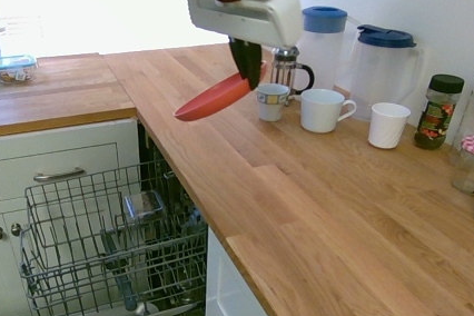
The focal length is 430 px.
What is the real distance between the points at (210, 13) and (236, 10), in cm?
5.6
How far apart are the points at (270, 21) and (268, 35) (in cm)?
2.2
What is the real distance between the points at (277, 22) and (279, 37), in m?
0.024
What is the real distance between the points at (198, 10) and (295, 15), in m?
0.172
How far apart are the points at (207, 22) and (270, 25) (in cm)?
13.2
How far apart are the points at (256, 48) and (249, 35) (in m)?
0.040
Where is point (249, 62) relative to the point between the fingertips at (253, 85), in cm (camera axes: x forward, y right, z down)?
-4.7, -1.2, -2.4
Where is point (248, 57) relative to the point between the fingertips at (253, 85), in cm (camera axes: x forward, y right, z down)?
-5.4, -1.5, -3.0
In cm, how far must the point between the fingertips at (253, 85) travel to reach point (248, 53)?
7.0
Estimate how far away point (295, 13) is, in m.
0.579
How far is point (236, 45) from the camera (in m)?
0.683
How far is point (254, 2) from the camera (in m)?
0.576
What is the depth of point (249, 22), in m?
0.619
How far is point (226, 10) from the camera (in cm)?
64.1
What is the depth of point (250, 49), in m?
0.665
